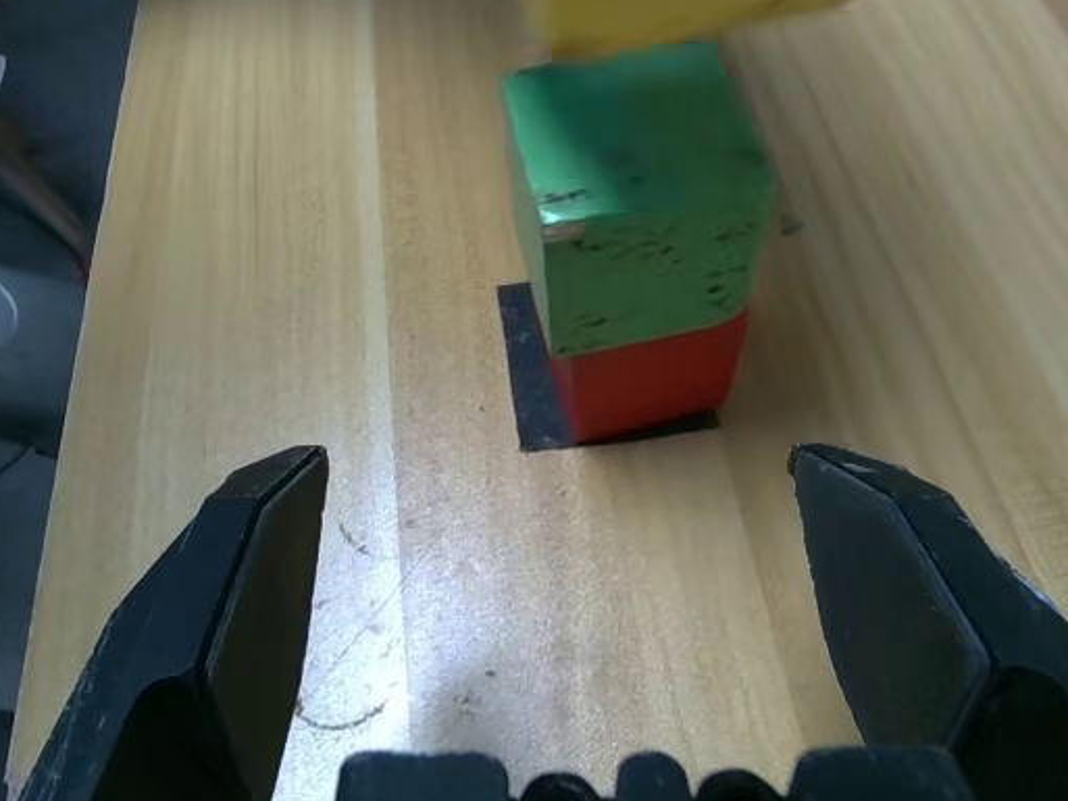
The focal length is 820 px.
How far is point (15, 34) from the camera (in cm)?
181.4
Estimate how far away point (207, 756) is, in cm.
8.5
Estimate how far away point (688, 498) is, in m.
0.194
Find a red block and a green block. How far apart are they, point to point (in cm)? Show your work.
Red block: pixel (640, 385), depth ≈ 18.7 cm
Green block: pixel (644, 188), depth ≈ 14.1 cm
Offset across the image ≈ 3.2 cm
Depth offset = 18.7 - 14.1 = 4.6 cm
Total distance = √(offset across the image² + depth offset²) = √(3.2² + 4.6²) = 5.6 cm
